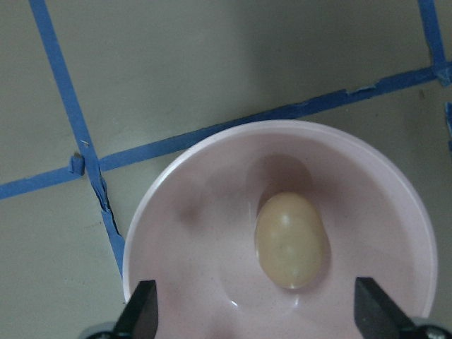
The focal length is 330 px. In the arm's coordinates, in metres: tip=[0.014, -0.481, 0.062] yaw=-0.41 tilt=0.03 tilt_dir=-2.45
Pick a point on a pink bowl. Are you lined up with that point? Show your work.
Pink bowl: at (198, 232)
Where the gripper would land: (247, 246)
Gap right in the image ~ -0.032 m
Gap up in the image ~ 0.012 m
Image right, in the arm's axes = (cos(yaw), sin(yaw)) = (cos(-0.41), sin(-0.41)) = (0.917, -0.399)
Image up, in the arm's axes = (-sin(yaw), cos(yaw)) = (0.399, 0.917)
Move = gap right * image right + gap up * image up = -0.032 * (0.917, -0.399) + 0.012 * (0.399, 0.917) = (-0.025, 0.024) m
Target = tip + move = (0.014, -0.481) + (-0.025, 0.024) = (-0.011, -0.457) m
Distance to move = sqrt((-0.025)**2 + 0.024**2) = 0.035 m
Lined up (within 0.02 m)? 0.035 >= 0.02, so no
